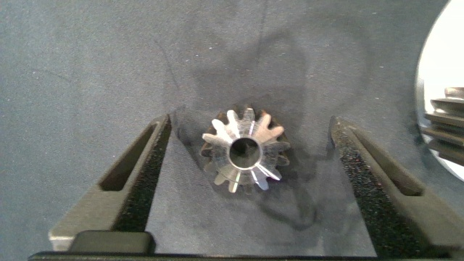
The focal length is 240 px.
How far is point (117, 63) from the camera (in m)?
0.129
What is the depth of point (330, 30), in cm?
12.2
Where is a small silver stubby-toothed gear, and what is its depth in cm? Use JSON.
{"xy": [247, 148], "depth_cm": 11.9}
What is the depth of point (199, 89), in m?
0.131
